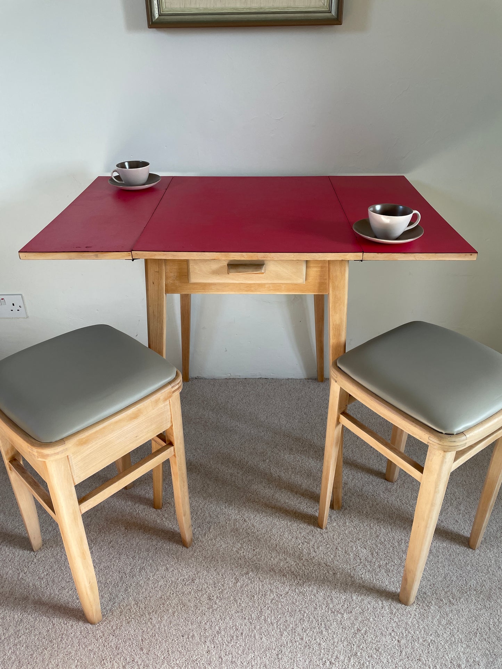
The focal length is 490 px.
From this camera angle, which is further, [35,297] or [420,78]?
[35,297]

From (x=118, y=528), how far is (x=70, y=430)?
59 centimetres

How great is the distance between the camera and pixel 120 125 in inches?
63.8

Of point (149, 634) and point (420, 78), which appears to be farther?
point (420, 78)

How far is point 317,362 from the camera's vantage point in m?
2.02

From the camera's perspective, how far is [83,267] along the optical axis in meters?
1.88

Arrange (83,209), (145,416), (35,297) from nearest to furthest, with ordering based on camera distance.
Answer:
(145,416) → (83,209) → (35,297)

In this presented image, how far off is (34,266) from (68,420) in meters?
1.08

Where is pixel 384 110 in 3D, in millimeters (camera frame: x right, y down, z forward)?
(429, -717, 1583)

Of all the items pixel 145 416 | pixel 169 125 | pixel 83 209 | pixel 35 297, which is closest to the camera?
pixel 145 416

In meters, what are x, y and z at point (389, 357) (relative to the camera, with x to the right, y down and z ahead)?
(0.34, 0.06, 1.20)

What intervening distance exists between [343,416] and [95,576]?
73 centimetres

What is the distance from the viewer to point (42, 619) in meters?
1.22

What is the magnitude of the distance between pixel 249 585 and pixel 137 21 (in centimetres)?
165

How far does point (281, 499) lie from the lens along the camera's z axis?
1545 mm

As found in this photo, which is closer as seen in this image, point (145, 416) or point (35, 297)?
point (145, 416)

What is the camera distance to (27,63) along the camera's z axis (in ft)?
5.05

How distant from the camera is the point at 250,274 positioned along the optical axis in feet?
4.00

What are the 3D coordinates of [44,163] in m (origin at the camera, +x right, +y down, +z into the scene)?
(-0.70, -0.58, 1.68)

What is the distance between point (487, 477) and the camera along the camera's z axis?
1303mm

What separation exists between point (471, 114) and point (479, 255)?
1.62ft

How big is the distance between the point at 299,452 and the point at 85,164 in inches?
48.5

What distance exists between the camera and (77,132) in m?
1.63
